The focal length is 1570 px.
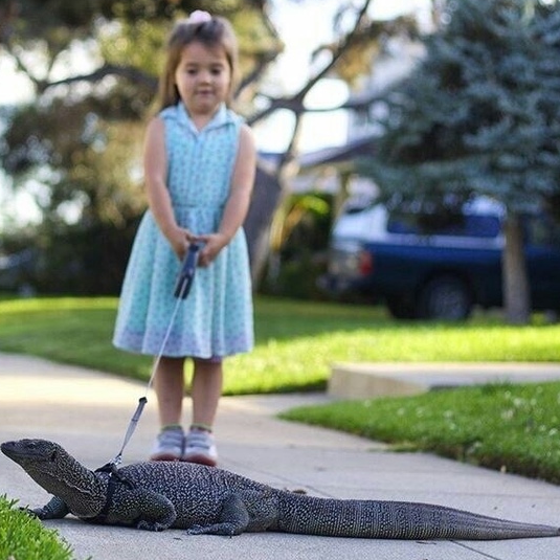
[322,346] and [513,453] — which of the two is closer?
[513,453]

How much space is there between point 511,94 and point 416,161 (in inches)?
64.4

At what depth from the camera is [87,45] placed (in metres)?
30.2

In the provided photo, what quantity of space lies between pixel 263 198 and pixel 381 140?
4.00 meters

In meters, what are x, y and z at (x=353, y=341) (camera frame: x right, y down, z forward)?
(0.73, 0.62, 15.66)

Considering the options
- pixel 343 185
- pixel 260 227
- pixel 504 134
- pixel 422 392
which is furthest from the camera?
pixel 343 185

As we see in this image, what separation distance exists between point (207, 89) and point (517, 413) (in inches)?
111

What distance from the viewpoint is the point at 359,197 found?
82.7ft

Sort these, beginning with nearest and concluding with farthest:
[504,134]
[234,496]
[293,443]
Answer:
[234,496] < [293,443] < [504,134]

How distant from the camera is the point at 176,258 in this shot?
24.8 feet

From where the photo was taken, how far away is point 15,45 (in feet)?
88.0

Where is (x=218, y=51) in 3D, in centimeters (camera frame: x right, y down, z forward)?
(-30, -111, 759)

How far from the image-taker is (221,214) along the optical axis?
7622 mm

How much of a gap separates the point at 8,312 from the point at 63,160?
32.3 feet

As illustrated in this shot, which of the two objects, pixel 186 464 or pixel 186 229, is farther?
pixel 186 229

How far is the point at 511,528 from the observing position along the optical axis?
19.1ft

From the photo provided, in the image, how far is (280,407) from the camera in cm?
1179

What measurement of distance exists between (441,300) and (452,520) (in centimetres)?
1761

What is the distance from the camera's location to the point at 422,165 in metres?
20.7

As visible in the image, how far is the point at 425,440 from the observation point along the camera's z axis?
29.5 feet

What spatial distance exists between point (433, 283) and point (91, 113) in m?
10.7

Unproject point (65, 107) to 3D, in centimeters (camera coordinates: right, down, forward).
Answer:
(-431, -347, 3147)

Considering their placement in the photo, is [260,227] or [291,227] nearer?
[260,227]
